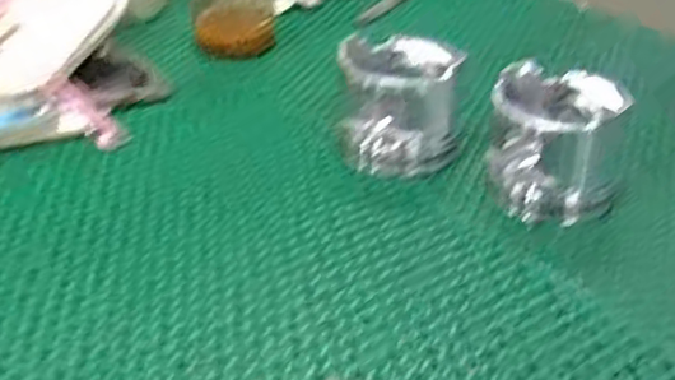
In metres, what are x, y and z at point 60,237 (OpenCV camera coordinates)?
(-0.177, 0.031, 0.519)

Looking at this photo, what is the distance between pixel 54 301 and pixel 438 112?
0.284 metres

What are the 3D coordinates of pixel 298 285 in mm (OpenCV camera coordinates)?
(-23, 57, 480)

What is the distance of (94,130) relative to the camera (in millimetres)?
621

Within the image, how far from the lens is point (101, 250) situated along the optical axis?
20.04 inches

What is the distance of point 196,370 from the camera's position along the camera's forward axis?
42.1 cm

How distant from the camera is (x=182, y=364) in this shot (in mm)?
425

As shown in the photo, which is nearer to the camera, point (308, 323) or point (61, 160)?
point (308, 323)

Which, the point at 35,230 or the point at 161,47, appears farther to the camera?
the point at 161,47

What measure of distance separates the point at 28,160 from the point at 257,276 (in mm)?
218

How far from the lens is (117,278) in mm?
487

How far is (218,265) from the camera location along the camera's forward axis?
19.64 inches

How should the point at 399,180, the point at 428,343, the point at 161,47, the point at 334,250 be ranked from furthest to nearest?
the point at 161,47 → the point at 399,180 → the point at 334,250 → the point at 428,343

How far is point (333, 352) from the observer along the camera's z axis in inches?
17.03

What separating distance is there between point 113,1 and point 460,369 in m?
0.488

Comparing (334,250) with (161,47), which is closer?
(334,250)

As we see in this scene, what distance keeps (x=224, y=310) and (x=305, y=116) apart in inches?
9.49

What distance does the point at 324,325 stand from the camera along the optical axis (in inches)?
17.79

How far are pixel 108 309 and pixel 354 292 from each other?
141 millimetres

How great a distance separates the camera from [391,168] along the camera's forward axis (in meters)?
0.598

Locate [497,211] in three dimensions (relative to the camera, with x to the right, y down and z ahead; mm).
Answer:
(111, 15, 550)

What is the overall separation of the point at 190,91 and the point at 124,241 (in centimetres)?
22.3

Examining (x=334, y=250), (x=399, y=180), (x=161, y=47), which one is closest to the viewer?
(x=334, y=250)
